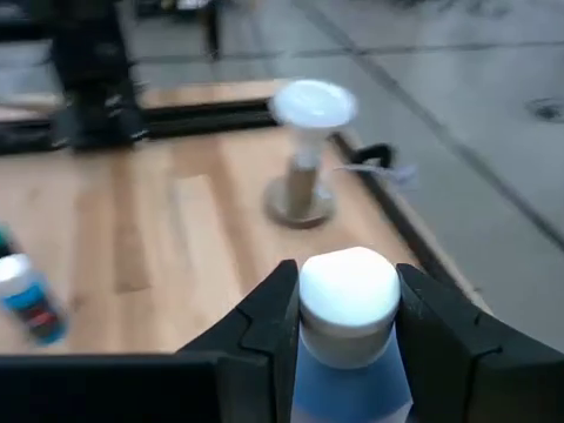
(1) The point at x=510, y=20 or the point at x=176, y=67, farther from camera?
Solution: point at x=510, y=20
(2) The point at x=326, y=176 — depth, in m? Number only.
Solution: 0.6
(3) Estimate the distance between the camera and the point at x=391, y=105. (in m) Number only.
Solution: 2.8
(4) the depth at the point at x=503, y=82, in m? Number only.
Solution: 3.2
(5) Measure the point at x=510, y=20 to the point at x=290, y=282, straight line. (in m) Number only.
Solution: 5.9
(6) Let me know the depth of the point at x=333, y=366. (in m) Number only.
Solution: 0.1
(7) Guess how far the point at x=290, y=282 is from the lens. (in m) Number only.
Solution: 0.1
(8) distance from the point at x=176, y=67 to the point at x=391, y=105, in m? Number only.
Solution: 1.6
